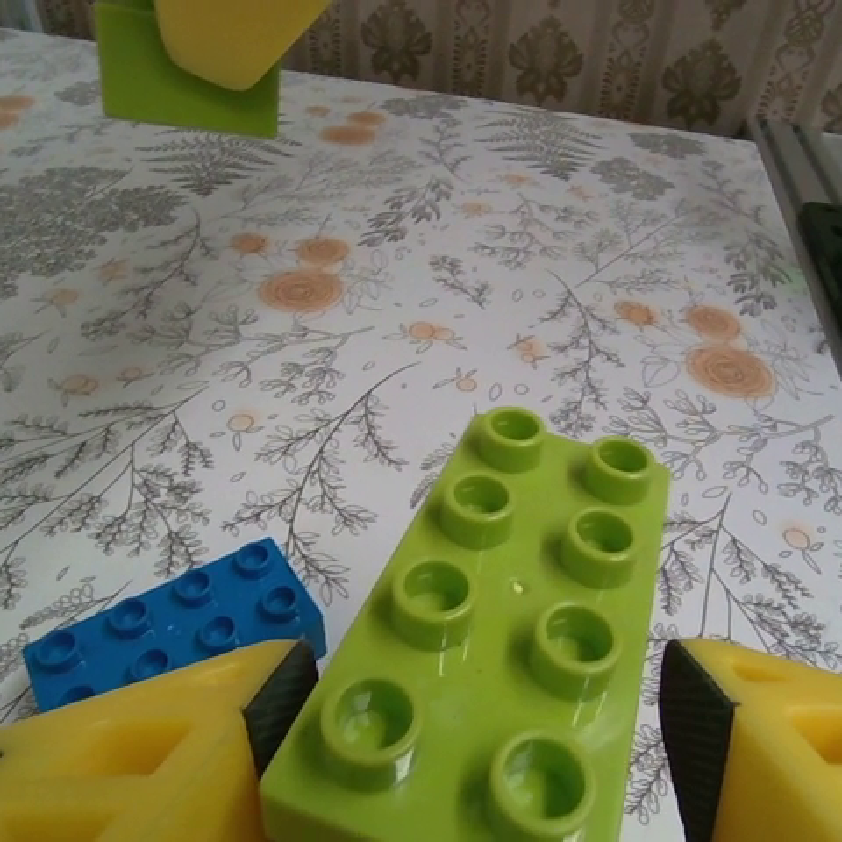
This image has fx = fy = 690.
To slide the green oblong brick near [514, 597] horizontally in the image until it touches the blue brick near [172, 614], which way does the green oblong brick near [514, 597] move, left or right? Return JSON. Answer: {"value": "left"}
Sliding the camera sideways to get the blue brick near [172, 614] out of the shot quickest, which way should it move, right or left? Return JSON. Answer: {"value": "right"}
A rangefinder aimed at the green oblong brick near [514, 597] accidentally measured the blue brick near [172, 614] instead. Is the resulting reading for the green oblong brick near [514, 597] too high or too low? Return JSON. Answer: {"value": "too high"}
